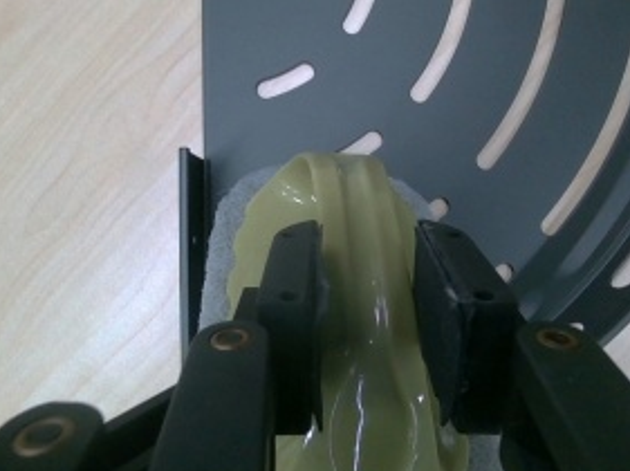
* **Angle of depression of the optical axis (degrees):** 87
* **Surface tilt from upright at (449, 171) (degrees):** 88
